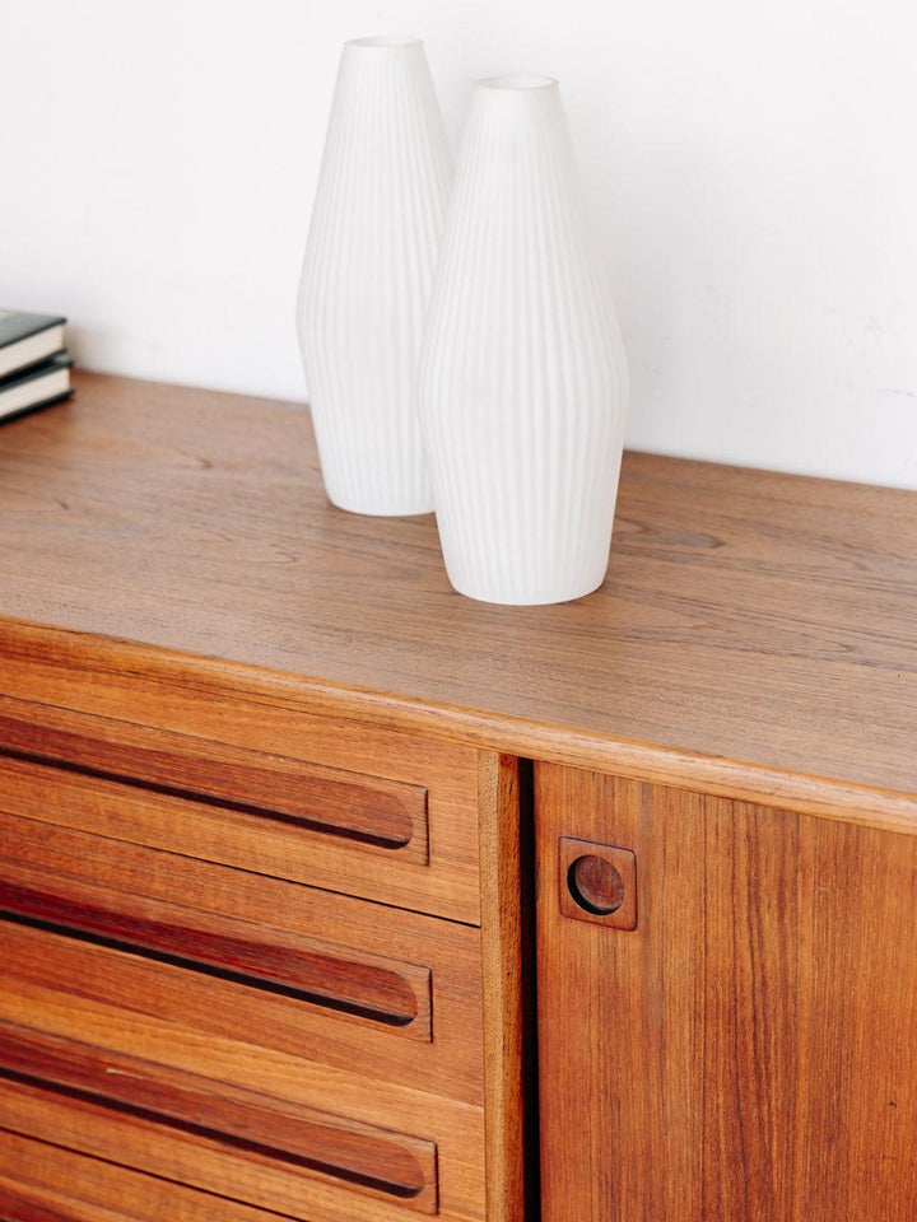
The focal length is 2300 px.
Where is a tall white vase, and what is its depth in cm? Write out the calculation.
Location: (521, 363)
Opposite edges: (513, 77), (529, 600)
Span in pixels = √((529 - 513)² + (600 - 77)²) = 523 px
Real span ≈ 32.1 cm
Depth = focal length · real span / span in pixels = 2300 · 32.1 / 523 = 141.2 cm
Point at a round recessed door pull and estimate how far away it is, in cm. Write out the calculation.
Location: (597, 882)
Opposite edges: (564, 836), (629, 928)
Span in pixels = √((629 - 564)² + (928 - 836)²) = 113 px
Real span ≈ 6.6 cm
Depth = focal length · real span / span in pixels = 2300 · 6.6 / 113 = 134.3 cm
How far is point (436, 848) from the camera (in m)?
1.37
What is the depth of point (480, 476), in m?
1.43
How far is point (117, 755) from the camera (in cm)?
146.5
